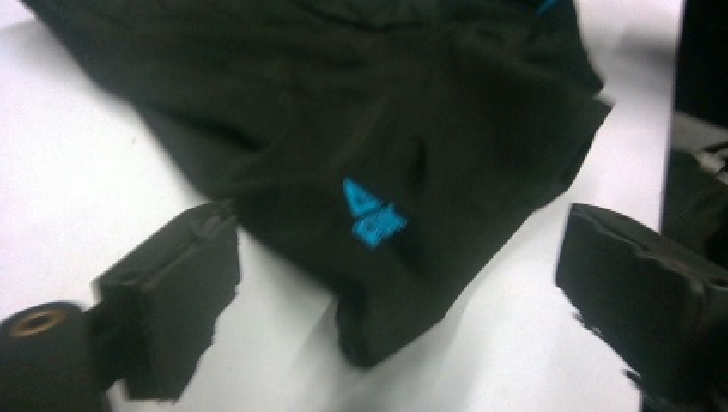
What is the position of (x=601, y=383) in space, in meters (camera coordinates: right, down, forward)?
(0.103, 0.077, 0.161)

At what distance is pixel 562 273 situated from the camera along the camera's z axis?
89 mm

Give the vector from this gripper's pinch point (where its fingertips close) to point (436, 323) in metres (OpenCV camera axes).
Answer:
(0.021, 0.042, 0.045)

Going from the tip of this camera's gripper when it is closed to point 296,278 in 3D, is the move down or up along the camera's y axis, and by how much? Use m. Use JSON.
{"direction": "down", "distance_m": 0.025}

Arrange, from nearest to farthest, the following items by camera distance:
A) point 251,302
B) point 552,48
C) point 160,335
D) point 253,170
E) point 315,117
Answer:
point 160,335, point 251,302, point 253,170, point 315,117, point 552,48

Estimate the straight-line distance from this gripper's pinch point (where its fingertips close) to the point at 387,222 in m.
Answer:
0.06

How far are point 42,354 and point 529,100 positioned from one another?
23.6cm

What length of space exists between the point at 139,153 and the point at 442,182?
6.31 inches

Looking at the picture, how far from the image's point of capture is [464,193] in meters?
0.20

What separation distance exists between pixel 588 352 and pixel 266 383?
0.463 ft

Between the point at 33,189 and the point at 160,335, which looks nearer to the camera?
the point at 160,335

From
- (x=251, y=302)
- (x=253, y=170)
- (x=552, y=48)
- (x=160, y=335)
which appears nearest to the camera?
(x=160, y=335)

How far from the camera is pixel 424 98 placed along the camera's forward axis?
23.7 cm

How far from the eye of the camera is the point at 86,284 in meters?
0.15

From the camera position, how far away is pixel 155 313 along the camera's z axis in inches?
2.40

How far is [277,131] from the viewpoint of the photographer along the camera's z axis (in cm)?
20.4

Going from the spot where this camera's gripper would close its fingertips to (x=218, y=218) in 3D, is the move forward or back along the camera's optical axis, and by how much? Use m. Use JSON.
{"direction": "back", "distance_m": 0.034}

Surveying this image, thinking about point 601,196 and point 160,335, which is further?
point 601,196

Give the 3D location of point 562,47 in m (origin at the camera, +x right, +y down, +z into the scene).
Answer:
(0.159, -0.128, 0.297)

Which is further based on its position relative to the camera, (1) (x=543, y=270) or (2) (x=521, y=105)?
(2) (x=521, y=105)

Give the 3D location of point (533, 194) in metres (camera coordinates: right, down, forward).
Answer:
(0.093, -0.006, 0.205)

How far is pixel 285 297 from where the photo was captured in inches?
6.33

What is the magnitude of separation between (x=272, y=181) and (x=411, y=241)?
7.2 centimetres

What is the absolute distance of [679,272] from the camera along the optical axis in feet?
0.20

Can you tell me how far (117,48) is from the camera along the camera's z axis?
22.0cm

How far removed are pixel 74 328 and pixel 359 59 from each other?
236 mm

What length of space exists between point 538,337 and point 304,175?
132 millimetres
